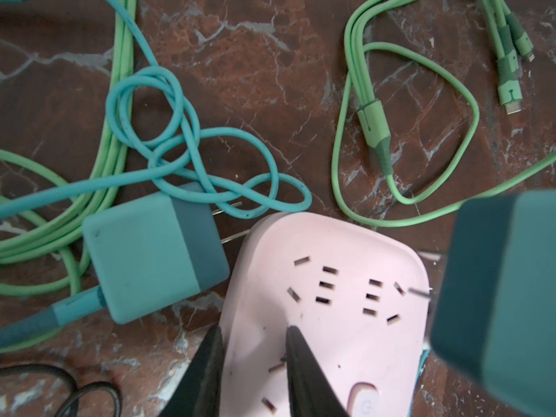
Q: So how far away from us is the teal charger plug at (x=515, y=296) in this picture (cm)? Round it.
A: 5 cm
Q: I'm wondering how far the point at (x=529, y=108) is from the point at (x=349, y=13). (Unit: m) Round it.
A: 0.17 m
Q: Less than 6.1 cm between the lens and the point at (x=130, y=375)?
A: no
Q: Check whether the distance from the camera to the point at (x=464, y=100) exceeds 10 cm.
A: yes
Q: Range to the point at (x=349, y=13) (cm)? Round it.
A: 15 cm
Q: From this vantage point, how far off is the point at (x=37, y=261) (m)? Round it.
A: 0.09 m
